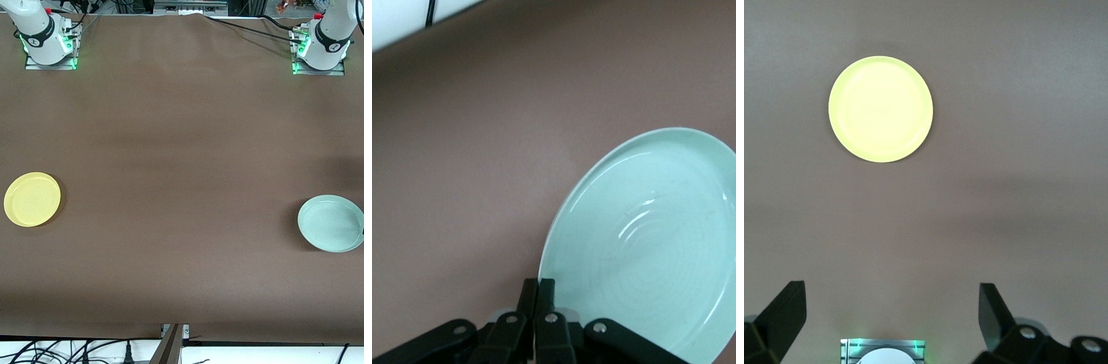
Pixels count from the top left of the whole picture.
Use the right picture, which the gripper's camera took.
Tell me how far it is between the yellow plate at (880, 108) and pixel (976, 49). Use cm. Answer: The distance is about 20 cm.
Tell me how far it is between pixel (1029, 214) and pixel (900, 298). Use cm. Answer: The distance is about 33 cm.
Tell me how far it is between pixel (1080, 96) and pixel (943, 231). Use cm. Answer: The distance is about 37 cm.
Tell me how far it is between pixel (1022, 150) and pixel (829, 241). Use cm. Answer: The distance is about 43 cm.
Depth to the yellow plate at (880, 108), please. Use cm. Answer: Somewhere near 53 cm.
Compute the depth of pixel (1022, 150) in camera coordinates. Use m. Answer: Around 0.58 m.
